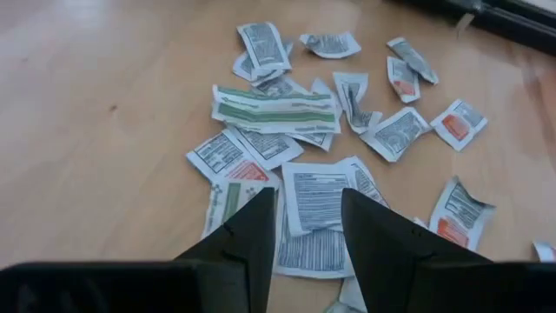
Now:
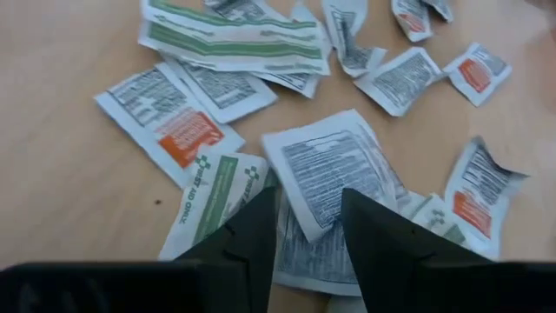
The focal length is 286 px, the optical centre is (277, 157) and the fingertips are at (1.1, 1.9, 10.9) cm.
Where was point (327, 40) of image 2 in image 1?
[338, 106]
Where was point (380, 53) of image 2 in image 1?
[379, 114]
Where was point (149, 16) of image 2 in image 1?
[219, 99]
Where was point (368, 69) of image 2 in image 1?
[370, 127]
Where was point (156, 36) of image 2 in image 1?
[223, 111]
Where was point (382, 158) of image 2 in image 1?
[376, 192]
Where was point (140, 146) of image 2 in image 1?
[214, 187]
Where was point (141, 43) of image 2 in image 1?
[213, 117]
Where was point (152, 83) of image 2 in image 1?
[220, 143]
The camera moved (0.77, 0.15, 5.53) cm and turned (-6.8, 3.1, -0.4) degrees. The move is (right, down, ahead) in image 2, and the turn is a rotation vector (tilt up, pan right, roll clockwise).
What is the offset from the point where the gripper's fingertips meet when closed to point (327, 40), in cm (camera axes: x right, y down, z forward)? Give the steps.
In image 1: (338, 106)
Lens distortion: small
Without the rotation = (338, 106) rotated by (6.8, -3.1, 0.4) degrees = (324, 71)
Parallax in y = 71 - 40 = 31 px
Pixels from centre = 71 - 157 = -86 px
Depth = (focal length · move down - pixels from centre · move ahead) / parallax = (286 · 0.15 - (-86) · 5.53) / 31 = (42.9 - (-475.58)) / 31 = 518.48 / 31 = 16.7 cm
Right of the camera = (x - centre x) · depth / focal length = (327 - 277) · 16.7 / 286 = 2.9 cm
Down from the camera = (y - centre y) · depth / focal length = (40 - 157) · 16.7 / 286 = -6.8 cm
From the fingertips = (right, down, depth) - fingertips = (2.9, -6.8, 16.7) - (1.1, 1.9, 10.9) = (1.8, -8.7, 5.8) cm
Between the fingers? no
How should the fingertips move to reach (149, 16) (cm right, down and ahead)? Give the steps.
In image 1: (219, 99)
Lens distortion: small
Without the rotation = (219, 99) rotated by (6.8, -3.1, 0.4) degrees = (201, 61)
Parallax in x = 201 - 149 = 52 px
Pixels from centre = 201 - 277 = -76 px
Depth = (focal length · move right - pixels from centre · move ahead) / parallax = (286 · 0.77 - (-76) · 5.53) / 52 = (220.22 - (-420.28)) / 52 = 640.5 / 52 = 12.3 cm
Right of the camera = (x - centre x) · depth / focal length = (149 - 277) · 12.3 / 286 = -5.5 cm
Down from the camera = (y - centre y) · depth / focal length = (16 - 157) · 12.3 / 286 = -6.1 cm
From the fingertips = (right, down, depth) - fingertips = (-5.5, -6.1, 12.3) - (1.1, 1.9, 10.9) = (-6.6, -8.0, 1.4) cm
Between the fingers? no
